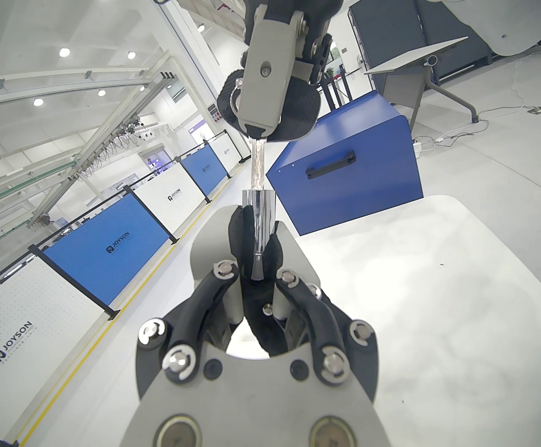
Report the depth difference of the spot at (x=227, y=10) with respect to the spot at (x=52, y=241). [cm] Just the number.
224.1
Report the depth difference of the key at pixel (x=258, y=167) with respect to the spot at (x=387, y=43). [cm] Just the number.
-282.8
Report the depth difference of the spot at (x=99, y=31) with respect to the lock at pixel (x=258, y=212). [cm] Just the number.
327.0
